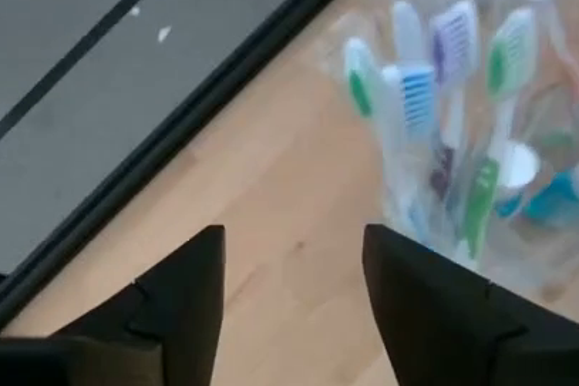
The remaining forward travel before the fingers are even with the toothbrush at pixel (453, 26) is 0.066 meters.
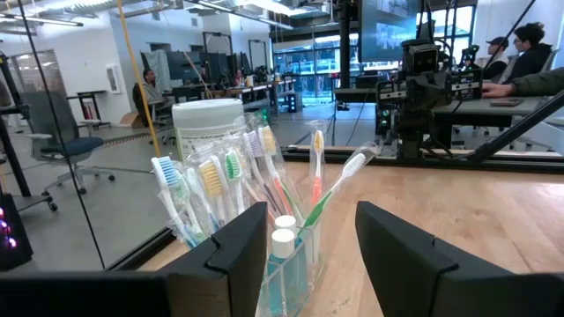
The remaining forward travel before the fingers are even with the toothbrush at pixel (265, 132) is 0.241 meters.
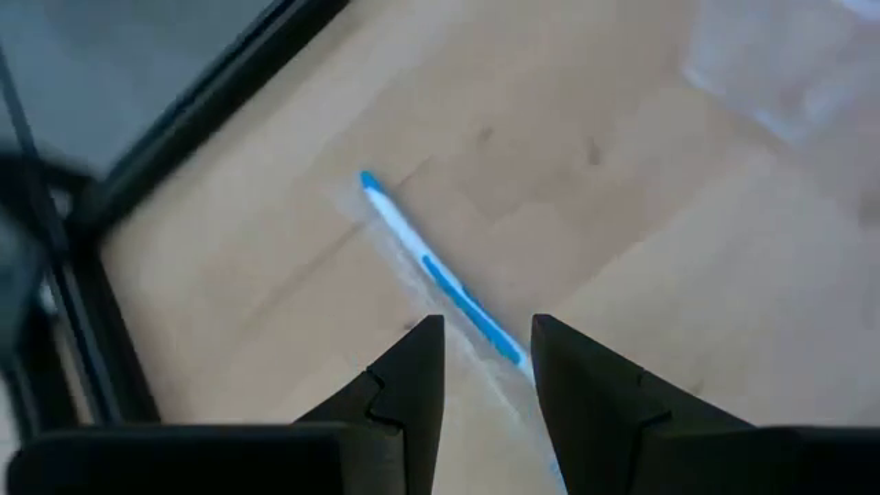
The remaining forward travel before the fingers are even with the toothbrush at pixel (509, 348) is 0.068 meters.
